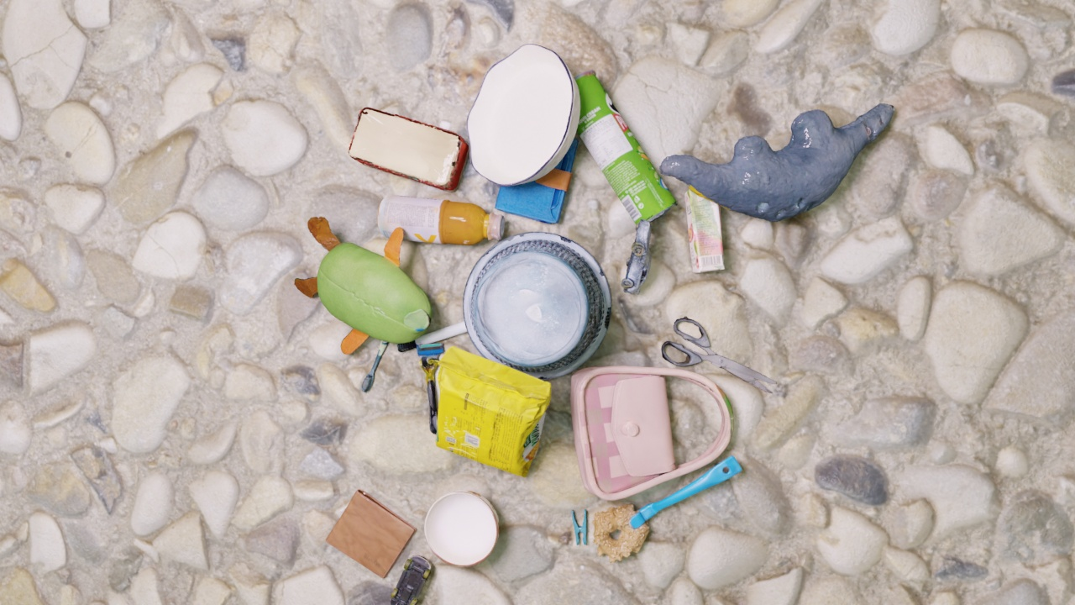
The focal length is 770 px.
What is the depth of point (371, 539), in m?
1.214
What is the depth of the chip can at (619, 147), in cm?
112.9
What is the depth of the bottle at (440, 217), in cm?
117.0
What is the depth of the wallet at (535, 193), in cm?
116.5
